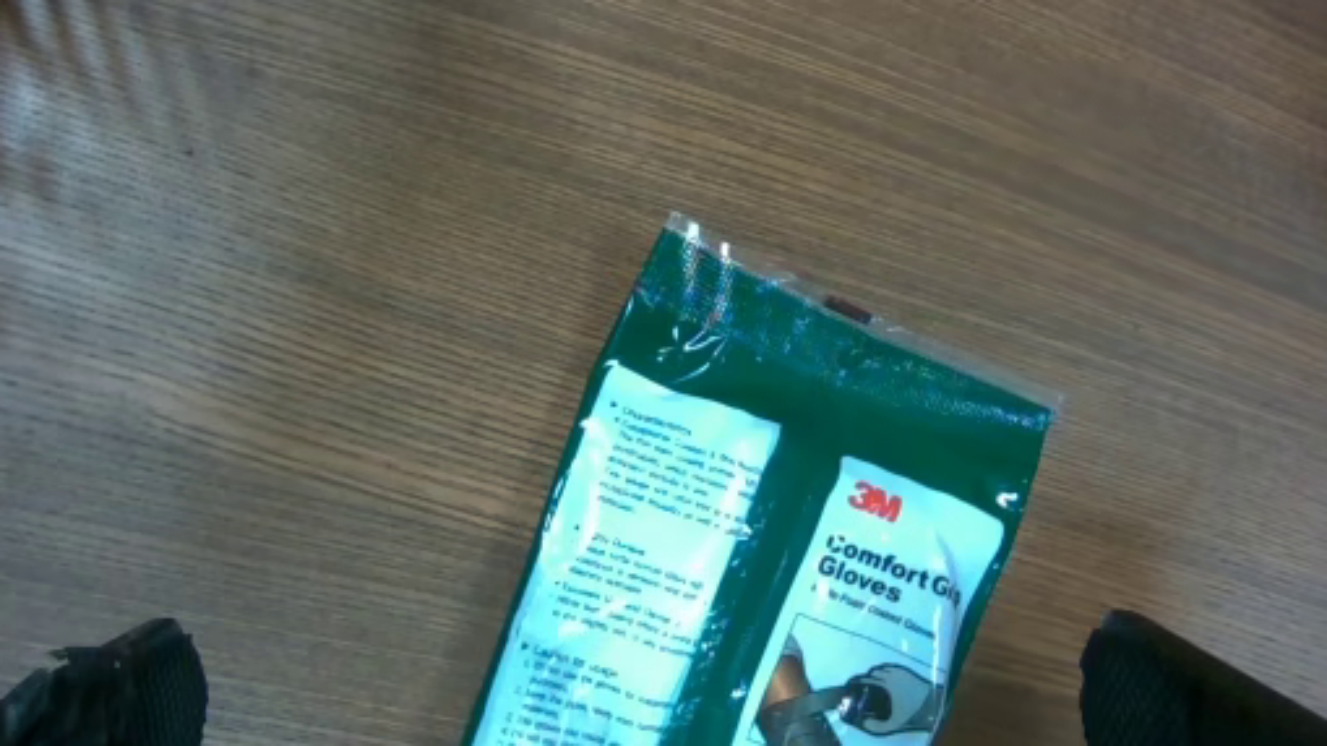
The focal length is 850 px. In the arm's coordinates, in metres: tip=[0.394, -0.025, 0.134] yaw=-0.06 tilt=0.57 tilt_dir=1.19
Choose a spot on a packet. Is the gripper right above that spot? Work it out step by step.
Packet: pixel (788, 496)
Spot straight below the gripper: (538, 534)
Gap right in the picture: about 0.070 m
Gap up in the picture: about 0.009 m
Picture right, in the arm's axes = (cos(yaw), sin(yaw)) = (cos(-0.06), sin(-0.06)) = (0.998, -0.060)
Picture up, in the arm's axes = (-sin(yaw), cos(yaw)) = (0.060, 0.998)
Move = gap right * picture right + gap up * picture up = 0.070 * (0.998, -0.060) + 0.009 * (0.060, 0.998) = (0.070, 0.005) m
New position = tip + move = (0.394, -0.025) + (0.070, 0.005) = (0.464, -0.020) m
Length of the move = sqrt(0.070^2 + 0.005^2) = 0.070 m
Lined up (within 0.02 m)? 0.070 >= 0.02, so no
